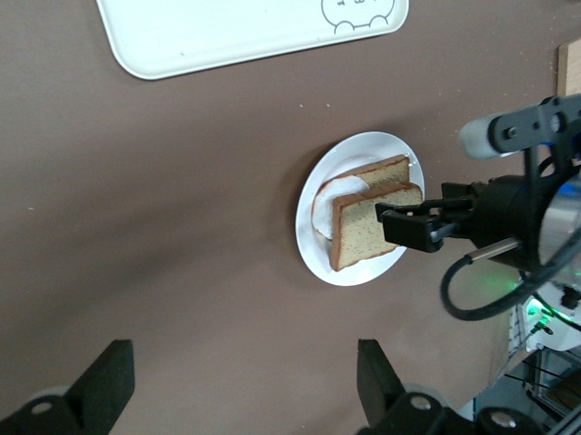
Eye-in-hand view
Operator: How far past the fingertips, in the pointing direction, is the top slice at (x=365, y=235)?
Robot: 0.353m
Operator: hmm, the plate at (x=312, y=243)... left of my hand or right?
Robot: right
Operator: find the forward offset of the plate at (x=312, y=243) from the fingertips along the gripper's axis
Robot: 0.355m
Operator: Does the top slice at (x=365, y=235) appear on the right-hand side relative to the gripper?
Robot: yep
